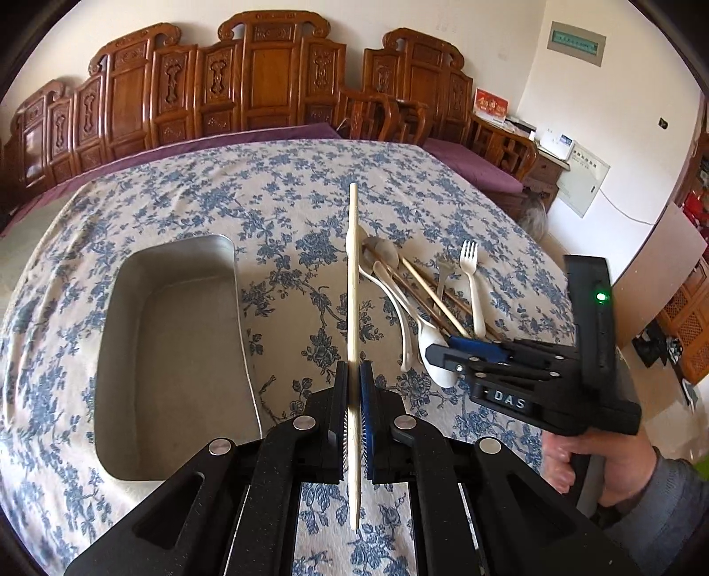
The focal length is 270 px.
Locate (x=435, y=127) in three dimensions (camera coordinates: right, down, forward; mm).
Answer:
(463, -991, 1272)

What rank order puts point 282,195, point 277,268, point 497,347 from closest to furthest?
point 497,347, point 277,268, point 282,195

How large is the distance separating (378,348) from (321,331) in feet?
0.176

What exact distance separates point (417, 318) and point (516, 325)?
0.463 feet

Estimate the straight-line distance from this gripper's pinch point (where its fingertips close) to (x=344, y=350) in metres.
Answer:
0.107

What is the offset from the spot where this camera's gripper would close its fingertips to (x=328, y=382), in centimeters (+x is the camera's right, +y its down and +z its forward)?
(-2.1, 3.1, 8.5)

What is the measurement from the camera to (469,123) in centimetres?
127.3

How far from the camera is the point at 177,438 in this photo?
6.19 inches

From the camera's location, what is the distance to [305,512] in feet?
0.469

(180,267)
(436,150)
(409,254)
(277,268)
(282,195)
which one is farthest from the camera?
(436,150)

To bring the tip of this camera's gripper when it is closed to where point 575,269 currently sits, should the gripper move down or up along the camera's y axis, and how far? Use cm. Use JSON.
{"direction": "up", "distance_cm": 5.3}

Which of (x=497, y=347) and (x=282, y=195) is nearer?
(x=497, y=347)

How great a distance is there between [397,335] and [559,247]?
1841mm

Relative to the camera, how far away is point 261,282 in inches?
10.70

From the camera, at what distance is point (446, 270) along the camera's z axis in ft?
1.017

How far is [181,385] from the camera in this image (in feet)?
0.610

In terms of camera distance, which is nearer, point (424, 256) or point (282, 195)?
point (424, 256)

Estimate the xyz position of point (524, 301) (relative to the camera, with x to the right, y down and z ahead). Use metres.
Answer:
(0.235, 0.000, 0.323)

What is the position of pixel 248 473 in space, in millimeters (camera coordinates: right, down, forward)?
(-31, 51, 65)

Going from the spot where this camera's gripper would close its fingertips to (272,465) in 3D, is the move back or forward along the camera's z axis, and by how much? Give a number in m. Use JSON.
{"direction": "back", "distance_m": 0.069}

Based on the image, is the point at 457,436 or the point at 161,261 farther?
the point at 161,261

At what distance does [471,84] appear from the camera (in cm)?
114.1

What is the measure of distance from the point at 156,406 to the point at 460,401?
260 mm

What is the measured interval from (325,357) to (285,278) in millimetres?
102

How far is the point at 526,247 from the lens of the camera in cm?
42.7

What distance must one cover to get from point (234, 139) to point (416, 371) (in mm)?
1111

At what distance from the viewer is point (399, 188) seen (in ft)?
1.551
